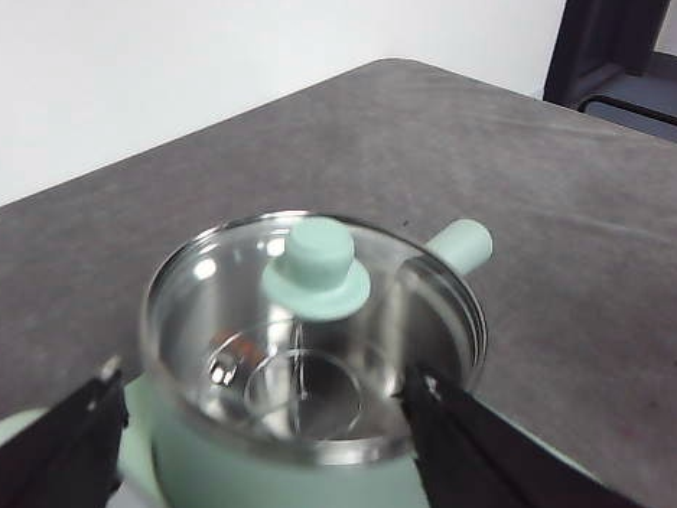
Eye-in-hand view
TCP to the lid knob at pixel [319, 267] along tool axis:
0.152 m
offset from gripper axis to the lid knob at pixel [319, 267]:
right: 0.022 m, down: 0.043 m
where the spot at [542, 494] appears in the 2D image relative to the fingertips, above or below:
below
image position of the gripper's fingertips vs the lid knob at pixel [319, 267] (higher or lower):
lower
